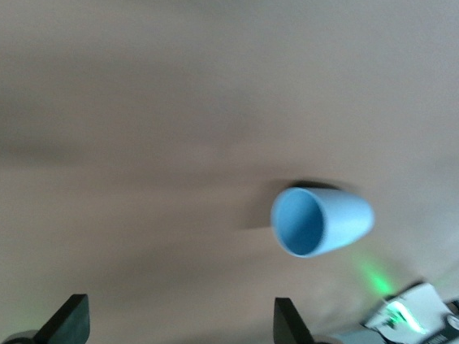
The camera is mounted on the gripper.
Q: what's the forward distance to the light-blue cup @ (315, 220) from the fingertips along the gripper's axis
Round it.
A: The light-blue cup @ (315, 220): 22 cm.
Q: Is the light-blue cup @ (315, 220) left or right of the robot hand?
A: Right, I think.
